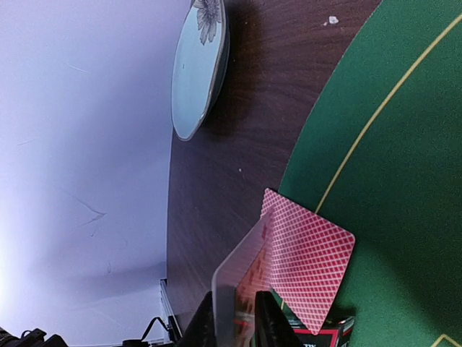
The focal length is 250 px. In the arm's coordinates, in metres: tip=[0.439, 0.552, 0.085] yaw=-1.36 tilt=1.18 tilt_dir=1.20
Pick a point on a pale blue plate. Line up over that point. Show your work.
Pale blue plate: at (196, 69)
Going straight down, the gripper lands at: (325, 279)
Error right in the image ~ -0.195 m
Error up in the image ~ 0.221 m
Image right, in the arm's axes = (cos(yaw), sin(yaw)) = (cos(-1.36), sin(-1.36)) = (0.209, -0.978)
Image up, in the arm's axes = (-sin(yaw), cos(yaw)) = (0.978, 0.209)
Move = error right * image right + error up * image up = -0.195 * (0.209, -0.978) + 0.221 * (0.978, 0.209) = (0.175, 0.237) m
New position = tip + move = (0.439, 0.552) + (0.175, 0.237) = (0.614, 0.789) m
Distance to move = sqrt(0.175**2 + 0.237**2) = 0.295 m
Lined up already (within 0.02 m)? 0.295 >= 0.02, so no
